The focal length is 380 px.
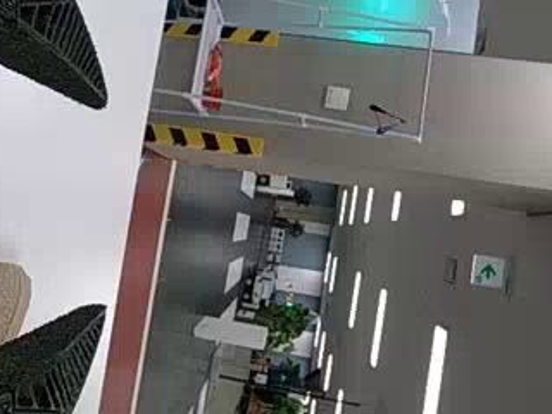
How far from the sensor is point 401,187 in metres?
2.543

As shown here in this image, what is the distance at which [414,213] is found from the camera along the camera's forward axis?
17.567 ft

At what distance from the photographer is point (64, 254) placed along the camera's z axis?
373 mm

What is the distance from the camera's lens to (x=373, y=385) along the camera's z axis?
6.024 metres

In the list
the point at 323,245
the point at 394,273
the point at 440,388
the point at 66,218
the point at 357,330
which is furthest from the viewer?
the point at 323,245

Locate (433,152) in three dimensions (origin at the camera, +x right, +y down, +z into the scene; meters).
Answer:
(0.829, -0.287, 2.005)

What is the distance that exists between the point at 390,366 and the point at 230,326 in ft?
7.693

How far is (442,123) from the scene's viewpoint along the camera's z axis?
6.609 feet

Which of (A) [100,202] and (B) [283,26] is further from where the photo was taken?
(B) [283,26]

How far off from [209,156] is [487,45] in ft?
10.892

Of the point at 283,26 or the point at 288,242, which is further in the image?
the point at 288,242

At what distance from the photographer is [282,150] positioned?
2065 millimetres

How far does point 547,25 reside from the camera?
9.857 feet

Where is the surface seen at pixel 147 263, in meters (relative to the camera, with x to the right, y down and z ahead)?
(-0.999, 0.435, 2.853)

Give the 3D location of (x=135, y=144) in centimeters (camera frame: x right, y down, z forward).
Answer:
(-19.1, -8.5, 49.7)

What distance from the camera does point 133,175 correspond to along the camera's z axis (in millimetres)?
505

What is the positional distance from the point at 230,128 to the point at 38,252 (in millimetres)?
1805

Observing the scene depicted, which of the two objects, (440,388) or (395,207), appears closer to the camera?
(440,388)

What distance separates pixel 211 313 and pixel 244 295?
139.19 inches

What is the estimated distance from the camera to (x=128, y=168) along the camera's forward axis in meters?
0.488

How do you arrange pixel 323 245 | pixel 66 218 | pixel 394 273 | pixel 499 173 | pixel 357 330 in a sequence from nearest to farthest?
pixel 66 218
pixel 499 173
pixel 394 273
pixel 357 330
pixel 323 245

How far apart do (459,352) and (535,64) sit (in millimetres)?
2509

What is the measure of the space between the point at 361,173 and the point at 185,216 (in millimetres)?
2020
